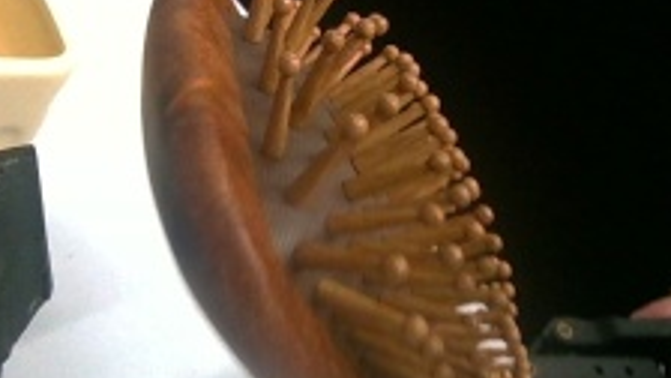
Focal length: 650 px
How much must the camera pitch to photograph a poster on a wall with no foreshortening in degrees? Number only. 32
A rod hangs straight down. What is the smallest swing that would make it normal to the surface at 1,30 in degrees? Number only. 87
